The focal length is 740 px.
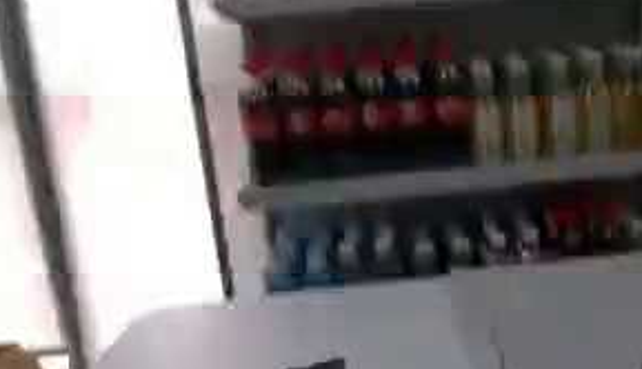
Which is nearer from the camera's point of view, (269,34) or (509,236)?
(509,236)

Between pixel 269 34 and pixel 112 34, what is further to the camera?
pixel 112 34

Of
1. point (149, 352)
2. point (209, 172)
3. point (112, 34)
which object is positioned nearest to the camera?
point (149, 352)

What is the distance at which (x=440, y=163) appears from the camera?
138.1 centimetres

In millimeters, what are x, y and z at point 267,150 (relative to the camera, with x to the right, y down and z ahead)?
(-94, -65, 1435)

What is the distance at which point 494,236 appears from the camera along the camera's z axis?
1.42 meters

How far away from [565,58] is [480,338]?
3.146 feet

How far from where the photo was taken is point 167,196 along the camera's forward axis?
6.987 ft

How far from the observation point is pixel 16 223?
2.19 meters

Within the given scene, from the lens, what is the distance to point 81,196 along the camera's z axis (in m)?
2.15

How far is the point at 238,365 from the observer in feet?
1.79

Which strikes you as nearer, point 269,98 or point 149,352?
point 149,352

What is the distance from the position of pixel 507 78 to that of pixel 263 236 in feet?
2.25

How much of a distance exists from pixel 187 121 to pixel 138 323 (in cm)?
146.7

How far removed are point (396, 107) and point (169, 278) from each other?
105.7 centimetres

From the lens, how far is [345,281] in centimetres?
143.9

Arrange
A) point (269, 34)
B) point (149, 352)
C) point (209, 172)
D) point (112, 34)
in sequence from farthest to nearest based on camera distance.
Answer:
point (112, 34) > point (269, 34) > point (209, 172) > point (149, 352)

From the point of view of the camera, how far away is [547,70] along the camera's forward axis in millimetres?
1359

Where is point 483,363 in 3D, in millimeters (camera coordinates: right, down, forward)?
(111, 122, 487)

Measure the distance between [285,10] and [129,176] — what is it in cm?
92.2

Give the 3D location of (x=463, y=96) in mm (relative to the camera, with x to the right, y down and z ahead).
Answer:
(271, -167, 1372)

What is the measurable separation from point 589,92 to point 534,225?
0.29 m

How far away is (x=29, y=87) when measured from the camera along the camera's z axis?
2081 millimetres
